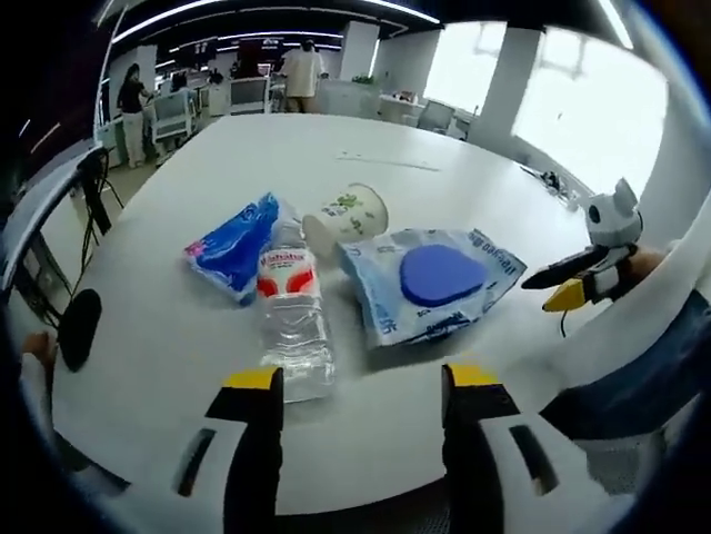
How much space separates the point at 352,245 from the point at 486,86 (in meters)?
3.765

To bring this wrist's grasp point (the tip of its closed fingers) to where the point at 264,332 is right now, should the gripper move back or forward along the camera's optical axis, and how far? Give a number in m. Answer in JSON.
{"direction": "forward", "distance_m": 0.026}

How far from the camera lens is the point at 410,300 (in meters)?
0.207

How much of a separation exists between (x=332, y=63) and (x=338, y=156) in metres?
5.988

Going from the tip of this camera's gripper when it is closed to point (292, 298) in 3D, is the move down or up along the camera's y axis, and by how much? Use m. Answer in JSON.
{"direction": "up", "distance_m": 0.026}

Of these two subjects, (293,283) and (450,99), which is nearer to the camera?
(293,283)

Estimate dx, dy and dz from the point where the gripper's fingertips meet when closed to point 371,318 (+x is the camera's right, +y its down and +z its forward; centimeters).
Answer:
(0.9, -0.8, 5.6)

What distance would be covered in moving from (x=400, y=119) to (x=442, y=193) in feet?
10.201

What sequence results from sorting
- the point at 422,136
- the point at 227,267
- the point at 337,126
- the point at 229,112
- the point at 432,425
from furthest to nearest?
the point at 229,112 > the point at 422,136 > the point at 337,126 > the point at 227,267 > the point at 432,425

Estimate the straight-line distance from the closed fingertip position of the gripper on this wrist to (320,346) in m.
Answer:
0.037

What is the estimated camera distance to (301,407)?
152mm

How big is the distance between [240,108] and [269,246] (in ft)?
8.343

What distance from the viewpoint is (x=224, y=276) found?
199 mm

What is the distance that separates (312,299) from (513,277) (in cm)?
23.4

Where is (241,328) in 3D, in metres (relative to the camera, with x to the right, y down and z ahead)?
(-0.111, 0.059, 0.187)

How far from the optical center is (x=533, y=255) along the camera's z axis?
1.283 feet

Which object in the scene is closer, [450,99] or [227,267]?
[227,267]

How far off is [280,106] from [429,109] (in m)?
1.968

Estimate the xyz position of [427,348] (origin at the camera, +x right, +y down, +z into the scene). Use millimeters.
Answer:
(61, 82, 210)

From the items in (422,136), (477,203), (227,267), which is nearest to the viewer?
(227,267)

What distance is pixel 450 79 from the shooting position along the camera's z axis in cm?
294.0

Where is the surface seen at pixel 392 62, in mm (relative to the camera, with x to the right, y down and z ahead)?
(743, -5169, 4359)

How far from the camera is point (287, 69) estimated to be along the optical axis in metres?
1.861

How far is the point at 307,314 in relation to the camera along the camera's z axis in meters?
0.157

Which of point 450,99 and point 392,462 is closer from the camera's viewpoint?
point 392,462

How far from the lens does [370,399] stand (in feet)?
0.548

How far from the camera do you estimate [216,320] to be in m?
0.184
